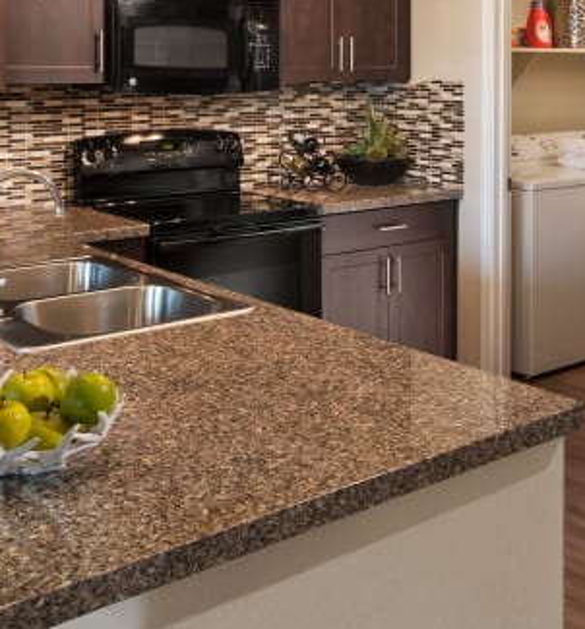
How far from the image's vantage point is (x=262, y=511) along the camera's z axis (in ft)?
3.91

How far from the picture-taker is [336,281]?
4008 mm

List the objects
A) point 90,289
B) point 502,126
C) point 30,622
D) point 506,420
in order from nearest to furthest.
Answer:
point 30,622 → point 506,420 → point 90,289 → point 502,126

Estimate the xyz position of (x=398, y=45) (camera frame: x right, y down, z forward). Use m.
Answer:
(0.47, -1.20, 4.51)

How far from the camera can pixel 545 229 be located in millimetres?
4695

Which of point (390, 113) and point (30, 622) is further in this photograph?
point (390, 113)

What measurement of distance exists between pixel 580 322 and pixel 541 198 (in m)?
0.68

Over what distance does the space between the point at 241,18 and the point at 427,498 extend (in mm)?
2790

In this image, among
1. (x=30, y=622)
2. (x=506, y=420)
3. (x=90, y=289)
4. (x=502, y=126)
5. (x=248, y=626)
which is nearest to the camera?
(x=30, y=622)

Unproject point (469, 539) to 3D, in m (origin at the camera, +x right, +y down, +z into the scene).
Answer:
(0.25, 0.31, 1.54)

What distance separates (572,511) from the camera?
3.47 meters

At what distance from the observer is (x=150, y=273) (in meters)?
2.51

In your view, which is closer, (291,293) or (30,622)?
(30,622)

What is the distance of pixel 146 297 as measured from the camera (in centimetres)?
241

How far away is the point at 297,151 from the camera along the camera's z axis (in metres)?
4.47

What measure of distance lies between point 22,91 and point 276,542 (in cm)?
277

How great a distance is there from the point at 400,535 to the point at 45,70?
2.39 meters

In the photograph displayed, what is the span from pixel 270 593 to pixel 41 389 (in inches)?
14.6

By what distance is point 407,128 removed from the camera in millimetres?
4673

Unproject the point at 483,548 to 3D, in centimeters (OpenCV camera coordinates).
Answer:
(27, 33, 156)

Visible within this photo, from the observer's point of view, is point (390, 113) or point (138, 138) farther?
point (390, 113)

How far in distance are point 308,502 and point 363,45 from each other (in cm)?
345

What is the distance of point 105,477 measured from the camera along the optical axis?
51.2 inches
